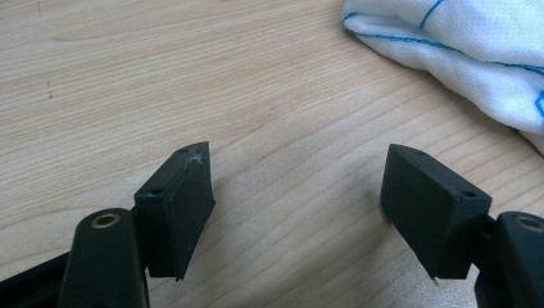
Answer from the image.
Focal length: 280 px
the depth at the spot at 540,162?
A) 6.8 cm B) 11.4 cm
B
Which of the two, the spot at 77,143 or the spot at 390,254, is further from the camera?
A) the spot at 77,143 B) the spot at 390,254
A
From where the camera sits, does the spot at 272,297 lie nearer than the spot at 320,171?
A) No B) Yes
B
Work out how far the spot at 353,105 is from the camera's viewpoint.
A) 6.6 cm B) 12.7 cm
B
